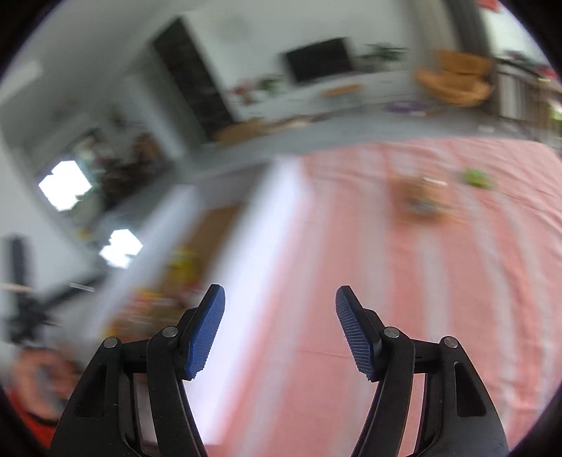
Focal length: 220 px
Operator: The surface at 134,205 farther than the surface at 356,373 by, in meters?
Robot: 2.9
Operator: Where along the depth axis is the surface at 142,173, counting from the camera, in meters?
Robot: 3.4
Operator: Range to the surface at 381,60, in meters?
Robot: 1.7
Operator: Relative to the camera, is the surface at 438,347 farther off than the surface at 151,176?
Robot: Nope
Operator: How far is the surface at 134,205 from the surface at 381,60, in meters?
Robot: 4.3
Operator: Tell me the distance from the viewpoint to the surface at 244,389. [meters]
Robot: 0.2
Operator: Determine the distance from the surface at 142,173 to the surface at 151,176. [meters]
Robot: 0.2
